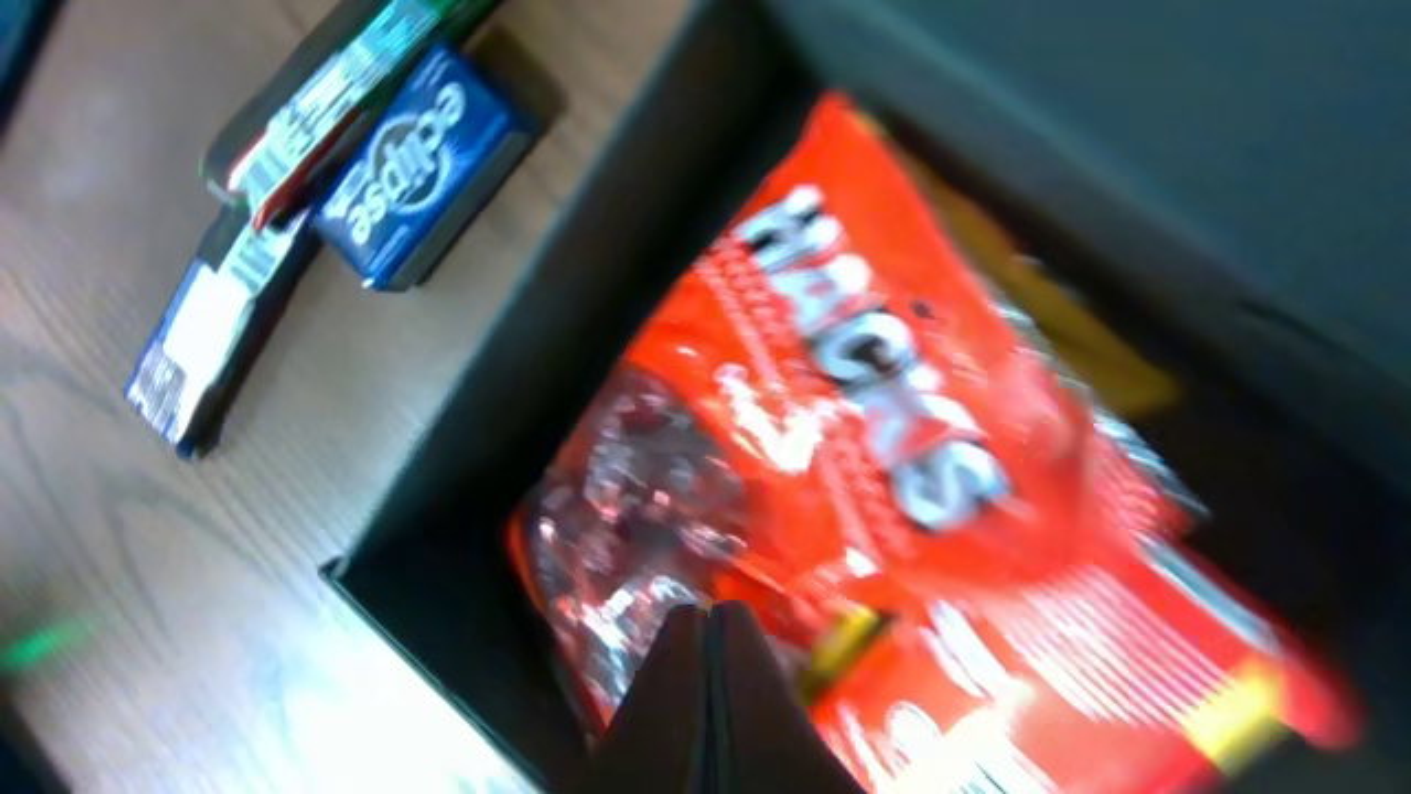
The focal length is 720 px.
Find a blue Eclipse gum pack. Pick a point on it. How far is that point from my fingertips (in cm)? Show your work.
Where the fingertips would meet: at (697, 655), depth ≈ 9.5 cm
Blue Eclipse gum pack: at (428, 168), depth ≈ 22.8 cm
Ahead = object depth - fingertip depth = 22.8 - 9.5 = 13.3 cm
Right of the fingertips ≈ -8.6 cm
Down from the fingertips ≈ -10.6 cm
Distance = sqrt(ahead^2 + right^2 + down^2) = sqrt(13.3^2 + (-8.6)^2 + (-10.6)^2) = 19.1 cm
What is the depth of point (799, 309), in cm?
16.8
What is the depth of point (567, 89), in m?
0.235
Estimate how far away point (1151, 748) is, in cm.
14.7
